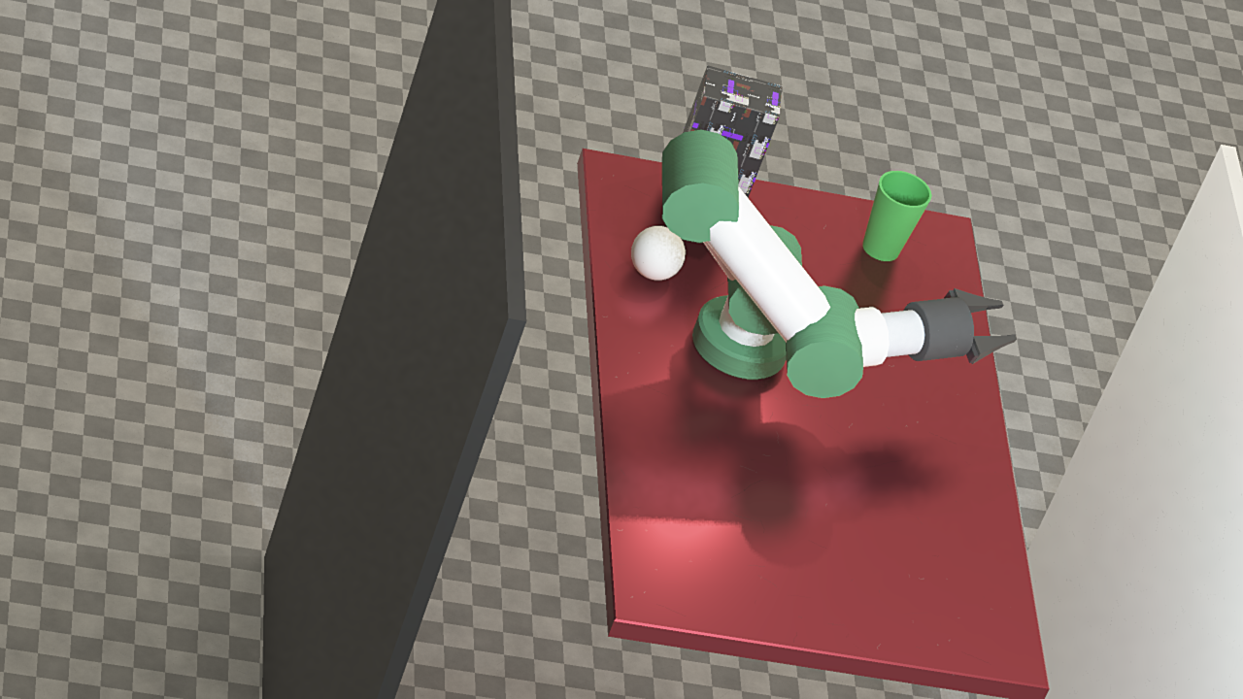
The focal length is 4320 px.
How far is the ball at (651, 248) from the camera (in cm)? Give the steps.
Physical span ~ 6.5 cm
Edges: (636, 237), (678, 269)
Span in the image = sqrt((678 - 636)**2 + (269 - 237)**2) = 53 px
Depth = focal length * physical span / span in the image = 4320 * 6.5 / 53 = 529.8 cm
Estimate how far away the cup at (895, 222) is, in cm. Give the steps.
Physical span ~ 11.5 cm
Edges: (885, 260), (909, 173)
Span in the image = sqrt((909 - 885)**2 + (260 - 173)**2) = 90 px
Depth = focal length * physical span / span in the image = 4320 * 11.5 / 90 = 552.0 cm
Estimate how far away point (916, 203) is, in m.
5.492
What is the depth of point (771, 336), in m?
5.266
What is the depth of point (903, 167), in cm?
704.4
